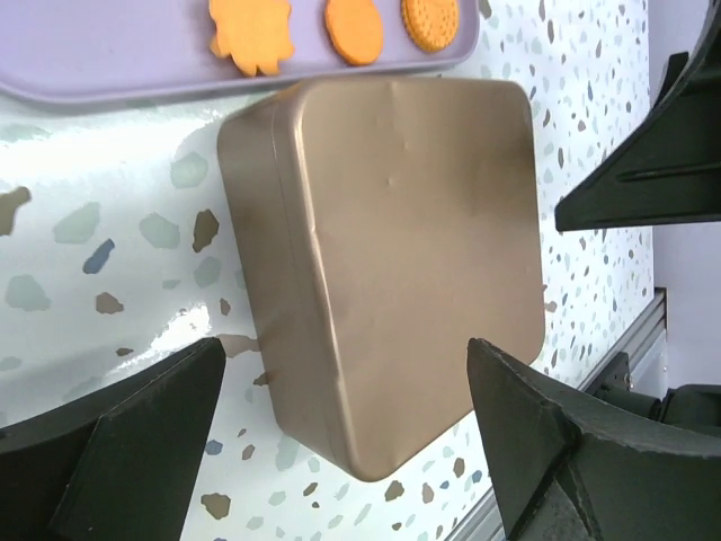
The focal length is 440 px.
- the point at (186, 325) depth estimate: 20 centimeters
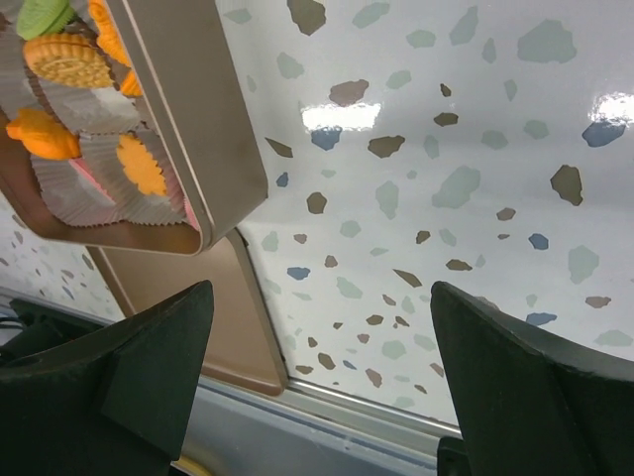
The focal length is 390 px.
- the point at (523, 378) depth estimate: 8 centimeters
